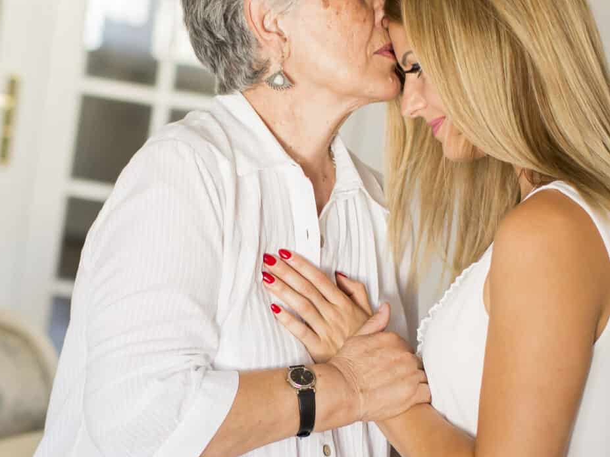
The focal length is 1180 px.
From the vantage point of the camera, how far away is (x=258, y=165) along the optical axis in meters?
1.48

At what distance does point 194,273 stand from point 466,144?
46cm

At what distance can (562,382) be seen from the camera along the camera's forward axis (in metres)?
1.25

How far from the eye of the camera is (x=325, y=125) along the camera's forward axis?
161cm

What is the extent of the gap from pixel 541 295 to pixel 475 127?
0.24 meters

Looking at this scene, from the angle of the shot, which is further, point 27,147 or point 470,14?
point 27,147

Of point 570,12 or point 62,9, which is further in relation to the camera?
point 62,9

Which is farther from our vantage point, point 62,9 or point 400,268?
point 62,9

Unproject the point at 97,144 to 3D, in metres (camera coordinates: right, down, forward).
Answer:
(-0.65, -0.26, 3.68)

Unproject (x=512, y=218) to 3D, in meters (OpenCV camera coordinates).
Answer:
(0.23, -0.01, 1.31)

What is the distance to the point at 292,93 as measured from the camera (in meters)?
1.59

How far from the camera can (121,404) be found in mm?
1265

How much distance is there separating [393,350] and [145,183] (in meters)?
0.36

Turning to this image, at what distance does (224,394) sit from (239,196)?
0.27m

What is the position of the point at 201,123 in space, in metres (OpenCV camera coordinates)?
(-0.13, -0.13, 1.49)

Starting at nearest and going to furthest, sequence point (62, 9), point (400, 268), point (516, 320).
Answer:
1. point (516, 320)
2. point (400, 268)
3. point (62, 9)

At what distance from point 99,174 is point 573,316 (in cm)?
261

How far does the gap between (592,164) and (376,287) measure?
1.18ft

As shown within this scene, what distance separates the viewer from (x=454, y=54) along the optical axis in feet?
4.64

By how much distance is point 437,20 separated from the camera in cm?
144

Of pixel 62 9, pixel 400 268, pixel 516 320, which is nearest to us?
pixel 516 320

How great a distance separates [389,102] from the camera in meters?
1.71

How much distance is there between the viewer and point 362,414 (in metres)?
1.36
